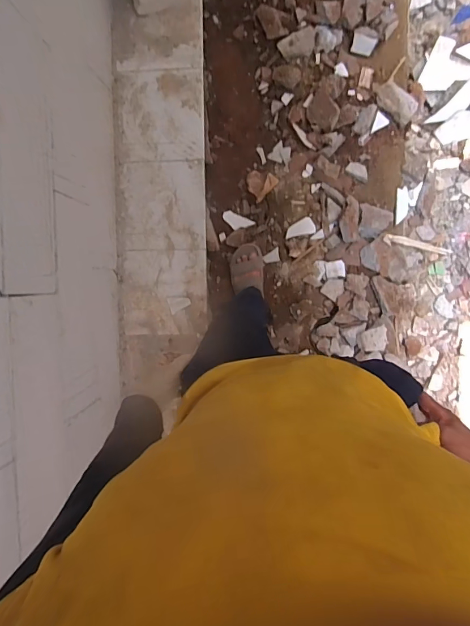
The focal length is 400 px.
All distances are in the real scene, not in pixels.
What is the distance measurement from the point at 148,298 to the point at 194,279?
170mm

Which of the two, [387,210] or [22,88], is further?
[387,210]

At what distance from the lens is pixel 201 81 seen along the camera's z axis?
1.298 m

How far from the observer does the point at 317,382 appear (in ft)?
1.288

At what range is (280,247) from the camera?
4.561 ft

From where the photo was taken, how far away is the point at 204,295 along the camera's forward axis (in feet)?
4.487

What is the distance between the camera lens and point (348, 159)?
52.92 inches

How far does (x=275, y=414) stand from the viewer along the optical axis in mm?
307

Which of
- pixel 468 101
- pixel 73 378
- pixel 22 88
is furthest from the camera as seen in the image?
pixel 468 101

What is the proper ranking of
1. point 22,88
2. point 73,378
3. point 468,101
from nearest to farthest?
1. point 22,88
2. point 73,378
3. point 468,101

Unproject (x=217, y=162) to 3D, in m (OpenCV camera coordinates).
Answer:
(-0.060, -0.523, 1.388)

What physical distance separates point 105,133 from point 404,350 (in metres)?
1.234

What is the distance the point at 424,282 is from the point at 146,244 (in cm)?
98.0

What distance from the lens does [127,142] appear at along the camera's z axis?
4.370 ft

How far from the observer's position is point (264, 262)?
1.376m

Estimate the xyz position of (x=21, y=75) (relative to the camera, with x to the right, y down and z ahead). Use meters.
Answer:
(-0.447, -0.499, 0.838)

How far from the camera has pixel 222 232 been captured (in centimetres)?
140.5

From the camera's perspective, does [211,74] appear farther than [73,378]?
Yes

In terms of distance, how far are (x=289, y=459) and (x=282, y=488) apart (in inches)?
0.98

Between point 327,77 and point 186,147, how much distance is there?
0.509m

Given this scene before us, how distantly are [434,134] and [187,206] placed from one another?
2.856 ft

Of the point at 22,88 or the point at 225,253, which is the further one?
the point at 225,253

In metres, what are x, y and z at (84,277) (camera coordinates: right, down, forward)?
(-0.435, -0.104, 1.155)
